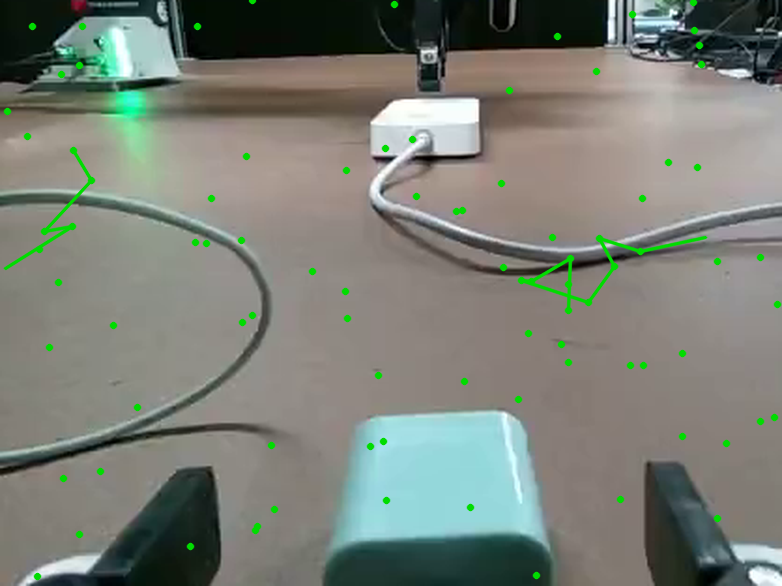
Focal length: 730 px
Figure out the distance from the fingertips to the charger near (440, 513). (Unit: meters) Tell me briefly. The distance separating the charger near (440, 513) from the fingertips is 0.019m.
